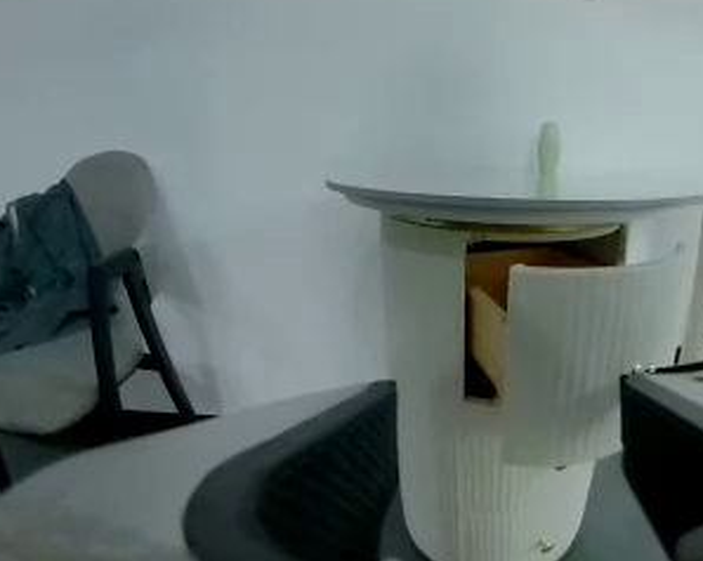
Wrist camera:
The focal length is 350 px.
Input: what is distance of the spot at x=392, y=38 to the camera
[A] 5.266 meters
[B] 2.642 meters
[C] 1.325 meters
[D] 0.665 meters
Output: D
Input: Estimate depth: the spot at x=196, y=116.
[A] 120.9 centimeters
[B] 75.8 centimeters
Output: B
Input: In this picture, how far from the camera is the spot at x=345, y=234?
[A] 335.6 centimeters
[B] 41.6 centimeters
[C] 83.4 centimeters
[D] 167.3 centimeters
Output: C
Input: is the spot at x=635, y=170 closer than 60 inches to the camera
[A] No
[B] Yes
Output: B
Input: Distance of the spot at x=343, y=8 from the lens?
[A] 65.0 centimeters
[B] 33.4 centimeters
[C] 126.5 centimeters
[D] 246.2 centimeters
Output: A
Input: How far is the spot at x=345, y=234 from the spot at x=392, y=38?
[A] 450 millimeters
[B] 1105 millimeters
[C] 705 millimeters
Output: A
